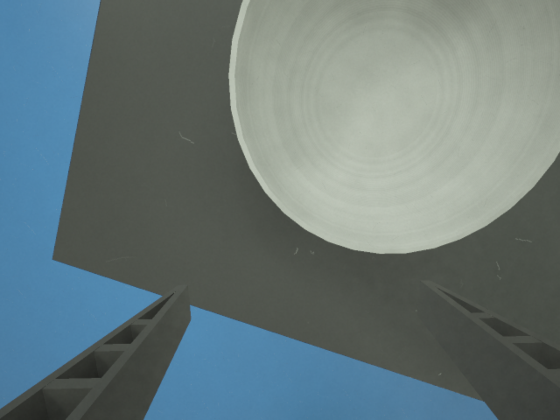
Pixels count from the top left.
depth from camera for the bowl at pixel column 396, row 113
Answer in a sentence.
From the lens, the bowl at pixel column 396, row 113 is about 0.188 m away.
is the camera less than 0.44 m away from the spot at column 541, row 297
yes
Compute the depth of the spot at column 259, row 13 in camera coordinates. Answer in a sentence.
Measured from the camera, the spot at column 259, row 13 is 0.143 m away.
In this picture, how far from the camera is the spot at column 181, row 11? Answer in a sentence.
In this image, the depth of the spot at column 181, row 11 is roughly 0.175 m.
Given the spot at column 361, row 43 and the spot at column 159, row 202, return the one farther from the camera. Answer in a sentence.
In terms of distance to the camera, between the spot at column 361, row 43 and the spot at column 159, row 202 the larger belongs to the spot at column 159, row 202.
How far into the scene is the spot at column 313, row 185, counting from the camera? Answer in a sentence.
From the look of it, the spot at column 313, row 185 is 0.185 m from the camera.
